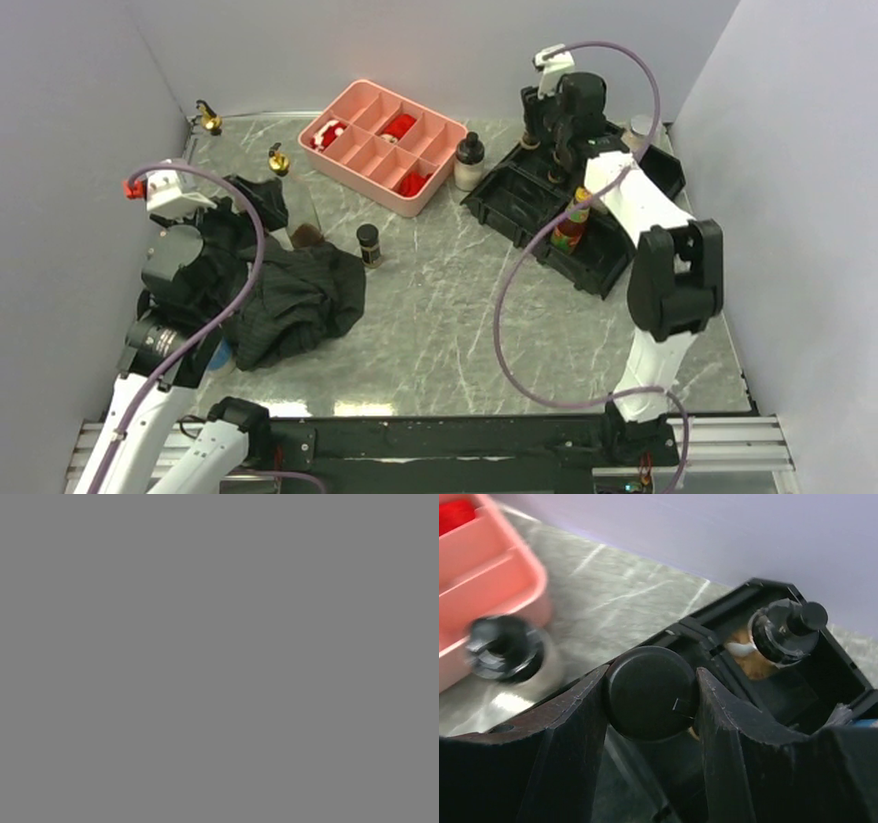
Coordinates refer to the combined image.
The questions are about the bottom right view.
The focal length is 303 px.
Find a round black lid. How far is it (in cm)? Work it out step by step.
Pixel: (650, 693)
Opposite edges: (651, 645), (651, 741)
Span in the image = 741 − 645 = 96 px
Actual span ≈ 4.0 cm
Depth = focal length × actual span / span in the image = 303 × 4.0 / 96 = 12.6 cm
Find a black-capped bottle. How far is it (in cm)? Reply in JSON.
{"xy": [784, 633], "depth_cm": 26.8}
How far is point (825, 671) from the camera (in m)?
0.34
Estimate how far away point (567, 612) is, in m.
0.37
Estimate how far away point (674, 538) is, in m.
0.37
